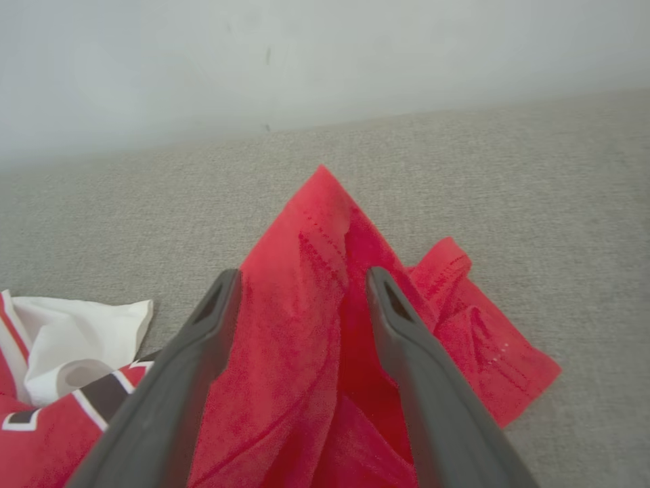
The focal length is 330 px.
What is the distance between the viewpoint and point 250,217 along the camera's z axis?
23.1 cm

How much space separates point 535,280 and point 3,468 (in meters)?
0.247

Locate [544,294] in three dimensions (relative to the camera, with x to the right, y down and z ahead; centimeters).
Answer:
(11.2, 2.6, 16.8)

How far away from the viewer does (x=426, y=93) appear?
15.78 inches

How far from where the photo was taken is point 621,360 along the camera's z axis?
0.478ft

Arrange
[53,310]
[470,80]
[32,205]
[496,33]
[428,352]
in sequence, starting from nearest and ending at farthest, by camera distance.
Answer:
[428,352] < [53,310] < [32,205] < [496,33] < [470,80]

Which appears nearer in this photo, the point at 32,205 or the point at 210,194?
the point at 210,194

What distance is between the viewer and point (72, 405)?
118 mm

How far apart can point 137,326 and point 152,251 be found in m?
0.062

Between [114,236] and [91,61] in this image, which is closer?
[114,236]

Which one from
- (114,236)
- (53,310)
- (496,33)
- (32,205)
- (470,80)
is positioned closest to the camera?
(53,310)

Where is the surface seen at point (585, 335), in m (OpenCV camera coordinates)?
(0.124, 0.043, 0.154)

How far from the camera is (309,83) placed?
395 mm

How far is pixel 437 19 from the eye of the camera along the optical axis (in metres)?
0.340

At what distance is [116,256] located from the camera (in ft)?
0.748

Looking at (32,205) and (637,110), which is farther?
(32,205)

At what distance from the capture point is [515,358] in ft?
0.485

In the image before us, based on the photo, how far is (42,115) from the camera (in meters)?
0.426

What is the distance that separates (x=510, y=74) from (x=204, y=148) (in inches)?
13.41

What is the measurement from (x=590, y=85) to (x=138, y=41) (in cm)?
50.6

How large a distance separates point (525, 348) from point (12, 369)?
0.813 feet

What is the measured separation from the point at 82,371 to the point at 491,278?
20.7cm

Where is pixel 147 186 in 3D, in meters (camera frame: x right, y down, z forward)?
(-0.150, -0.049, 0.276)
